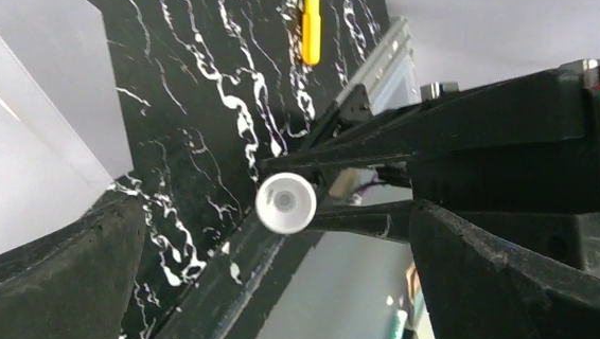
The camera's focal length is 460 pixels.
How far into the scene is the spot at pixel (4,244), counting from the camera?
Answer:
Approx. 27.5 cm.
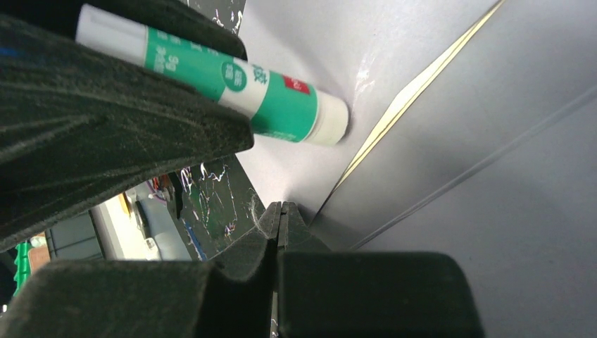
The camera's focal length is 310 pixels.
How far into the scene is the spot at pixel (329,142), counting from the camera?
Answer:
Approx. 10.2 cm.
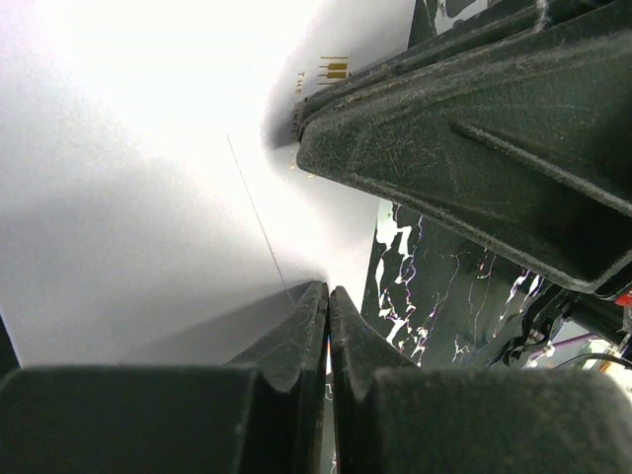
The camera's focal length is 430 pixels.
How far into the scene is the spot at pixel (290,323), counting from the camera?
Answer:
Approx. 10.5 cm.
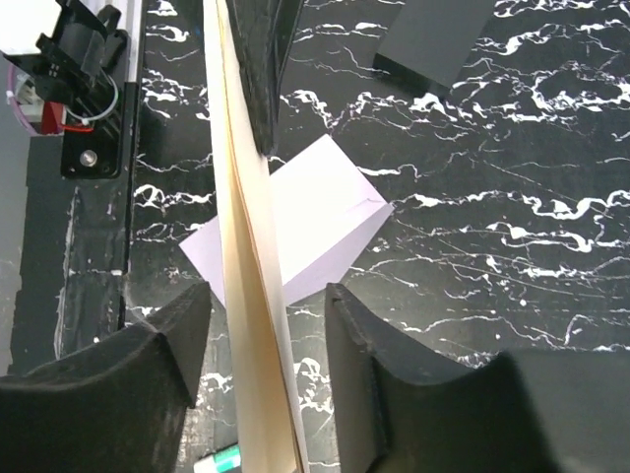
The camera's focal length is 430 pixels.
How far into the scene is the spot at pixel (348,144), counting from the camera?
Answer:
Approx. 51.8 cm.
